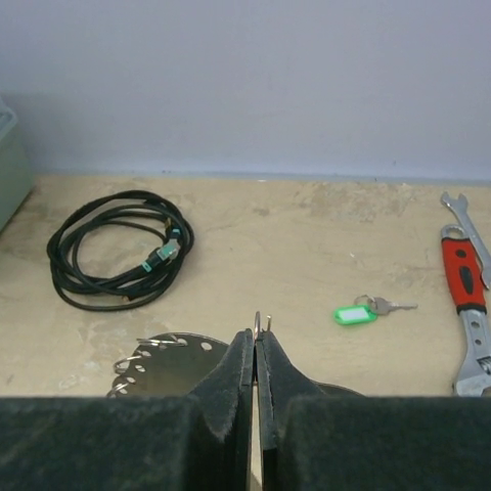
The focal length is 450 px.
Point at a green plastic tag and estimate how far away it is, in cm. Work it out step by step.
Pixel: (354, 314)
Edge pixels: (333, 317), (372, 312)
Apparent size = √((372 − 333)² + (317 − 312)²) = 39 px
Real size ≈ 4.2 cm
Distance from the camera = focal length × real size ÷ apparent size = 450 × 4.2 ÷ 39 = 48.5 cm
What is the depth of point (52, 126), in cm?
65.2
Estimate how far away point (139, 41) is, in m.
0.553
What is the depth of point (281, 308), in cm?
48.2
